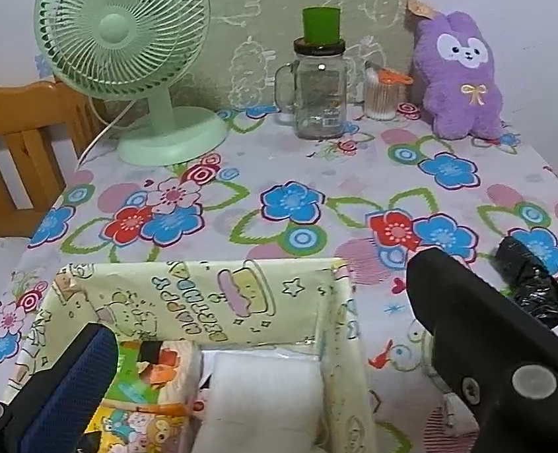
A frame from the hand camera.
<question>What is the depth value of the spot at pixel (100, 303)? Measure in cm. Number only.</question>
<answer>27.3</answer>
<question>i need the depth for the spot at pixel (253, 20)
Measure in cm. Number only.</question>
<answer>60.5</answer>
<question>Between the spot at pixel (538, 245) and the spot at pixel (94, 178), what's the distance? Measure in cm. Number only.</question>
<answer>58.2</answer>
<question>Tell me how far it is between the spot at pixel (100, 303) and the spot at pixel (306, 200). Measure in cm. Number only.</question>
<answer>26.8</answer>
